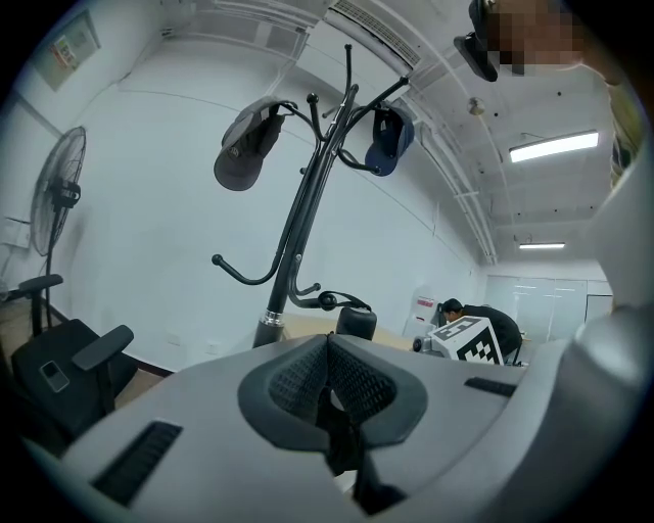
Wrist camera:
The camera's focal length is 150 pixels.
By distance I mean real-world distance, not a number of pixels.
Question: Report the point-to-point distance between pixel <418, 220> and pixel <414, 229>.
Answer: 0.6 feet

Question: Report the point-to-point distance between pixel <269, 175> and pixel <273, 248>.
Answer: 1.8 feet

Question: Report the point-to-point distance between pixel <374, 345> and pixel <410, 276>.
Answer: 6.7 feet

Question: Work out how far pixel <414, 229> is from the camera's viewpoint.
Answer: 6.1 feet

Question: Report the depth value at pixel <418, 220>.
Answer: 6.3 feet

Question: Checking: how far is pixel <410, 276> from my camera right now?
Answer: 6.0 feet

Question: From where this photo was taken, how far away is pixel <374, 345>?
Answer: 0.3 feet

